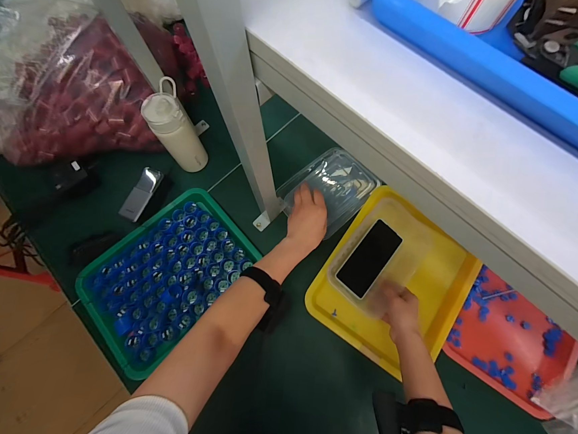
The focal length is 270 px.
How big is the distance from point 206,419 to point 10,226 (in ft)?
1.987

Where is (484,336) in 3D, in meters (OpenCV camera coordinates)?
(0.380, 0.231, 0.520)

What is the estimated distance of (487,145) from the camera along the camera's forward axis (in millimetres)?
168

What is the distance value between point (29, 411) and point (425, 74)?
1539 mm

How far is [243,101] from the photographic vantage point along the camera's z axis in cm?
26.1

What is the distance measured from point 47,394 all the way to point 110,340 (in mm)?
799

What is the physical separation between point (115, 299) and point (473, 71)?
64.9 centimetres

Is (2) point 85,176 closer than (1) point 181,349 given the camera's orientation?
No

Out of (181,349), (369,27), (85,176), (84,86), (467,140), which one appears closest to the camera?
(467,140)

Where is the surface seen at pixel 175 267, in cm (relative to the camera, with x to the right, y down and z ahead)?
(-24.0, 10.7, 56.3)

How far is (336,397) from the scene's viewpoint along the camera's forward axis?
0.547 meters

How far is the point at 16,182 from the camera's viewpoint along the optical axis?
62.2 centimetres

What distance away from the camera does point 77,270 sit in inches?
22.12

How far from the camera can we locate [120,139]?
61.1cm

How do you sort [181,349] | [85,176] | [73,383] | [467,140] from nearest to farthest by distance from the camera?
[467,140] → [181,349] → [85,176] → [73,383]

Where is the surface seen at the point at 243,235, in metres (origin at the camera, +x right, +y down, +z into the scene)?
(-0.102, 0.041, 0.588)

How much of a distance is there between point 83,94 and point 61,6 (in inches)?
9.64

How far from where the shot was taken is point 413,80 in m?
0.185

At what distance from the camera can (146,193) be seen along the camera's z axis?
593mm

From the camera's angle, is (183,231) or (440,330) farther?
(183,231)

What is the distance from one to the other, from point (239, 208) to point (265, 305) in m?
0.279

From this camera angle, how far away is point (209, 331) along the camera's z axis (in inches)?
12.57

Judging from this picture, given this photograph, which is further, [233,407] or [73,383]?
[73,383]
